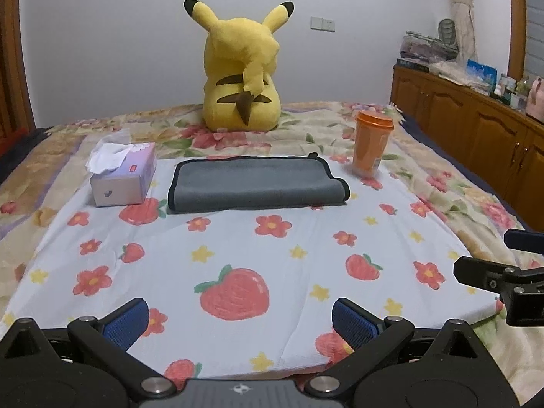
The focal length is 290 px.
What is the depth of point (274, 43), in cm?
66.0
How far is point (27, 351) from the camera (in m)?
0.071
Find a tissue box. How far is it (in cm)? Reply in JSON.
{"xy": [125, 174], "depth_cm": 42.7}
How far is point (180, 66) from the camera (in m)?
1.497
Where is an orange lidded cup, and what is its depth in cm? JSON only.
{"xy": [369, 143], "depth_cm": 51.4}
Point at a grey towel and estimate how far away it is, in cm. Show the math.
Location: (256, 184)
Endpoints: (170, 187), (341, 178)
Span in the image = √((341 − 170)² + (187 − 178)²) = 171 px
Physical span ≈ 29.9 cm
Depth = focal length × physical span / span in the image = 290 × 29.9 / 171 = 50.7 cm
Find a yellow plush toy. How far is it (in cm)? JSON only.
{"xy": [241, 69], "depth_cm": 69.9}
